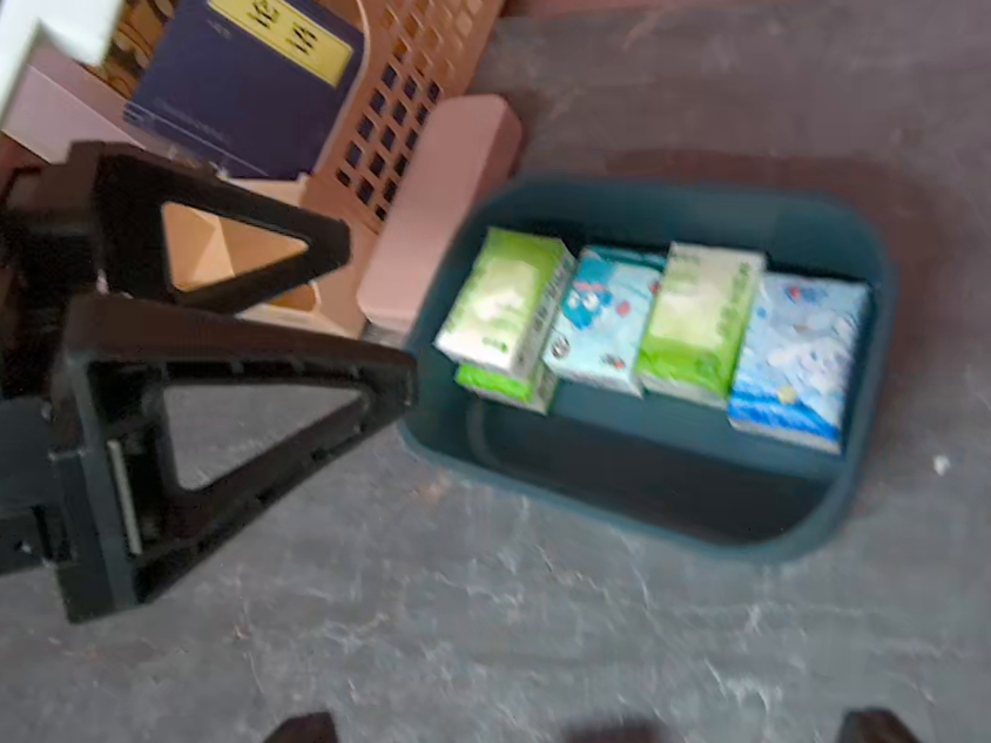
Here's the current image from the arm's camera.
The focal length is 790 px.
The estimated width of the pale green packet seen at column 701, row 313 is 5.0 centimeters.
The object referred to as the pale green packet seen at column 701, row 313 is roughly 7.7 centimeters long.
